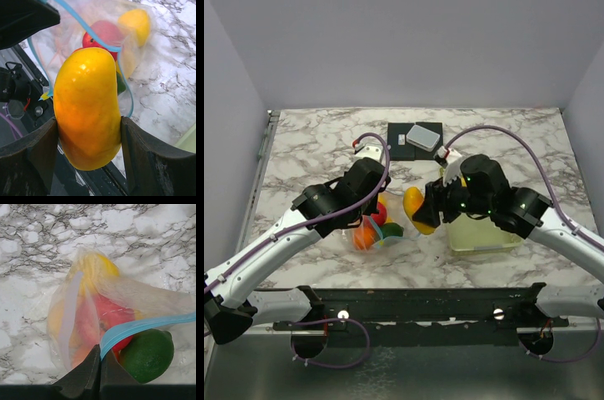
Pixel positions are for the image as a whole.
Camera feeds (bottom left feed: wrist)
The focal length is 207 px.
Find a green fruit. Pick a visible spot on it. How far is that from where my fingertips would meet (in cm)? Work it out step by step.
Where the fingertips would meet: pixel (103, 349), depth ≈ 14.9 cm
Green fruit: pixel (148, 355), depth ≈ 25.5 cm
Ahead = object depth - fingertip depth = 25.5 - 14.9 = 10.6 cm
Right of the fingertips ≈ 5.1 cm
Down from the fingertips ≈ 2.1 cm
Total distance = sqrt(ahead^2 + right^2 + down^2) = sqrt(10.6^2 + 5.1^2 + 2.1^2) = 11.9 cm
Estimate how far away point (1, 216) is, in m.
0.370
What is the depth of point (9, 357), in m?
0.377
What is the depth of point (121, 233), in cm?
36.8
